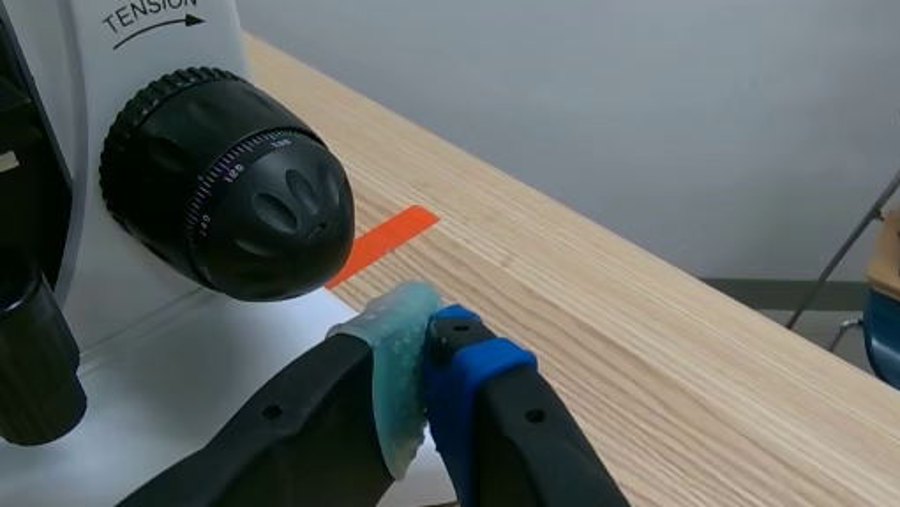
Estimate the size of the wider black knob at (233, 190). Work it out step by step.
Actual size: about 7.0 cm
Edge pixels: (122, 109), (339, 267)
Apparent size = sqrt((339 - 122)^2 + (267 - 109)^2) = 268 px
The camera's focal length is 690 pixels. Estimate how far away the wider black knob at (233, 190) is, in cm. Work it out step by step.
Distance from the camera = focal length * actual size / apparent size = 690 * 7.0 / 268 = 18.0 cm
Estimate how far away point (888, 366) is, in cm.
79.2
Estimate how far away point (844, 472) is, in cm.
30.3
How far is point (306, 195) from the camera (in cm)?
17.9
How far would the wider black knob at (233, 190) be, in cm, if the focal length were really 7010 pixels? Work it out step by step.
Distance from the camera = focal length * actual size / apparent size = 7010 * 7.0 / 268 = 183.1 cm
